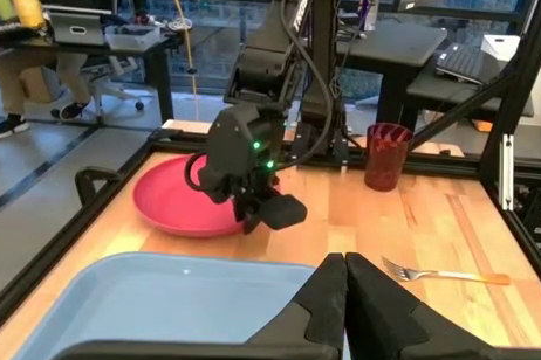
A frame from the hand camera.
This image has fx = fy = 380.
the tray located at 143,297 approach depth from the jaw tips	31.6 centimeters
left or right from the jaws to the tray located at 143,297	left
Wrist-cam up/down from the gripper axis toward the tray located at 143,297	down
